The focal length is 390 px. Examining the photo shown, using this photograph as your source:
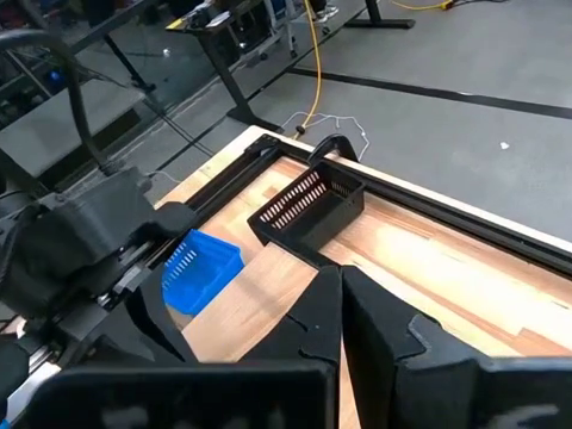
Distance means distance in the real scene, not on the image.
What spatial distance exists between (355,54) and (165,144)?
182.5cm

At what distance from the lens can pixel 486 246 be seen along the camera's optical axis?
0.460 meters

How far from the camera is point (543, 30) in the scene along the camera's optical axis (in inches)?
93.60

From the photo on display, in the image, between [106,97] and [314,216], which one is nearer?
[314,216]

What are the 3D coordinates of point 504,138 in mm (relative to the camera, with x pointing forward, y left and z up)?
(1867, -1089, 377)

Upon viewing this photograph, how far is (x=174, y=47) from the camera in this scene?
426.9 cm

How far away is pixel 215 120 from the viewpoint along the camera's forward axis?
11.246 feet

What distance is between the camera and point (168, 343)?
0.247 meters

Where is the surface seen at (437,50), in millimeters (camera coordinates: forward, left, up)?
(2736, -1099, 1184)

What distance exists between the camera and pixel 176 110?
4029mm

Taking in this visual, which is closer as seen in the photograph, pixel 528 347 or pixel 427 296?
pixel 528 347

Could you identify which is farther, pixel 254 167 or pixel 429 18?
pixel 429 18

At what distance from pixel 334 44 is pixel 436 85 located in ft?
4.735

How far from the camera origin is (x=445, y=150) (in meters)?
1.986

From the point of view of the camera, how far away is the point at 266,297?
0.351 metres

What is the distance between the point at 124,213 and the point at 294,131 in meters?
2.627

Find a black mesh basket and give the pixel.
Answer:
(310, 204)

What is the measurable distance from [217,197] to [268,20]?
10.846 feet
